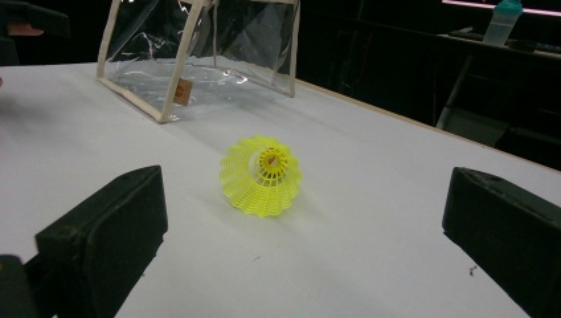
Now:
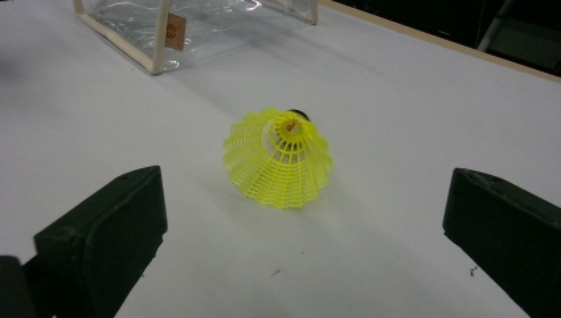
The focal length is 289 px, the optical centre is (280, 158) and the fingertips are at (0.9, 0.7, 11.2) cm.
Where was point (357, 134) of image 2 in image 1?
[324, 171]
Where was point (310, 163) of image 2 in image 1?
[286, 185]
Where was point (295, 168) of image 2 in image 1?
[274, 190]
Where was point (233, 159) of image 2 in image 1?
[226, 177]
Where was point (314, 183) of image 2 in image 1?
[288, 198]
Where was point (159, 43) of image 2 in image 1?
[169, 98]
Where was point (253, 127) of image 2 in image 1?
[243, 155]
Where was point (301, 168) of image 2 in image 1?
[278, 189]
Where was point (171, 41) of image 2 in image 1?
[178, 99]
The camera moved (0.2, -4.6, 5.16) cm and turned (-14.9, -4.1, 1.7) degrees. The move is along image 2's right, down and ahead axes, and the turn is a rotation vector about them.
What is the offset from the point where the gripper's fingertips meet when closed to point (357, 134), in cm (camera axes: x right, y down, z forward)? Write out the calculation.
Match in image 1: (324, 171)
Lens distortion: small
Without the rotation = (324, 171) rotated by (14.9, 4.1, -1.7) degrees = (346, 93)
Disparity in y = 93 - 134 = -41 px
Pixels from centre = 93 - 158 = -65 px
Depth = (focal length * move down - pixels from centre * move ahead) / disparity = (289 * (-4.6) - (-65) * 5.16) / (-41) = (-1329.4 - (-335.4)) / (-41) = -994 / (-41) = 24.2 cm
Right of the camera = (x - centre x) * depth / focal length = (357 - 280) * 24.2 / 289 = 6.4 cm
Down from the camera = (y - centre y) * depth / focal length = (134 - 158) * 24.2 / 289 = -2.0 cm
From the fingertips = (right, down, depth) - fingertips = (6.4, -2.0, 24.2) - (0.9, 0.7, 11.2) = (5.5, -2.7, 13.0) cm
Between the fingers? no
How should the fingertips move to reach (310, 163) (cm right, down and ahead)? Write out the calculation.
Match in image 1: (286, 185)
Lens distortion: small
Without the rotation = (286, 185) rotated by (14.9, 4.1, -1.7) degrees = (307, 109)
Disparity in y = 109 - 163 = -54 px
Pixels from centre = 109 - 158 = -49 px
Depth = (focal length * move down - pixels from centre * move ahead) / disparity = (289 * (-4.6) - (-49) * 5.16) / (-54) = (-1329.4 - (-252.84)) / (-54) = -1076.56 / (-54) = 19.9 cm
Right of the camera = (x - centre x) * depth / focal length = (310 - 280) * 19.9 / 289 = 2.1 cm
Down from the camera = (y - centre y) * depth / focal length = (163 - 158) * 19.9 / 289 = 0.3 cm
From the fingertips = (right, down, depth) - fingertips = (2.1, 0.3, 19.9) - (0.9, 0.7, 11.2) = (1.2, -0.4, 8.7) cm
Between the fingers? no
